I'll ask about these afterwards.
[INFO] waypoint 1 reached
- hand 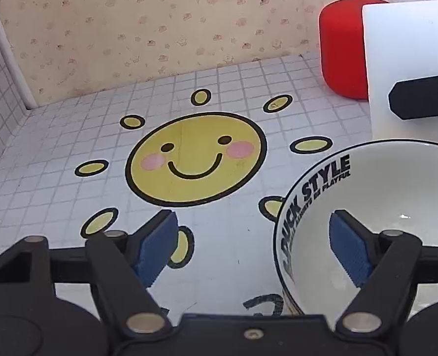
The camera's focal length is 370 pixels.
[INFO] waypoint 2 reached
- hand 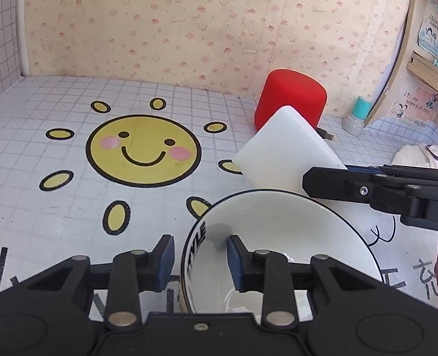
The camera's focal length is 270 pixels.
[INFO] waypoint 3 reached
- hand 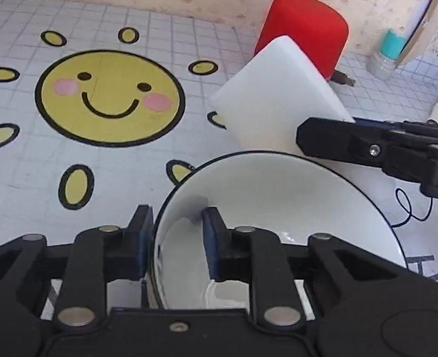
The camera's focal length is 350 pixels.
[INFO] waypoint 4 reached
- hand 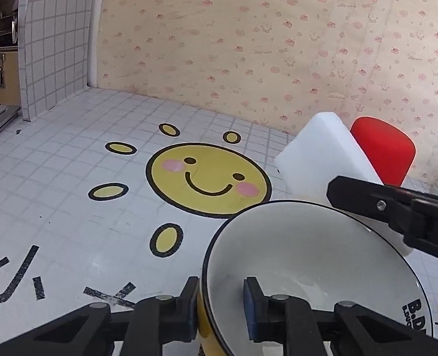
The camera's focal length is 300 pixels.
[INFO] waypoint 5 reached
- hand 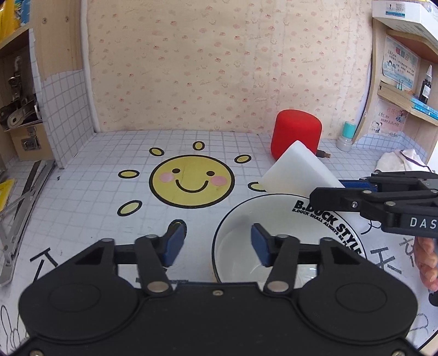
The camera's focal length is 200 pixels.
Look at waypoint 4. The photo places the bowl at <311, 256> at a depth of 16.0 centimeters.
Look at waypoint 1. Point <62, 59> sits 39.8 centimeters from the camera.
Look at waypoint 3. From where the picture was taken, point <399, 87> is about 40.8 centimeters away.
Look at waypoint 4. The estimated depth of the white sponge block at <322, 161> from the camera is 17.9 centimeters.
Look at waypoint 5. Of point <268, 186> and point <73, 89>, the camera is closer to point <268, 186>.
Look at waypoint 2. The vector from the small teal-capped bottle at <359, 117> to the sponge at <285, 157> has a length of 30.3 centimeters.
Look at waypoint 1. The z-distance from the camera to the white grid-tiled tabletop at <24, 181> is 31.9 centimeters.
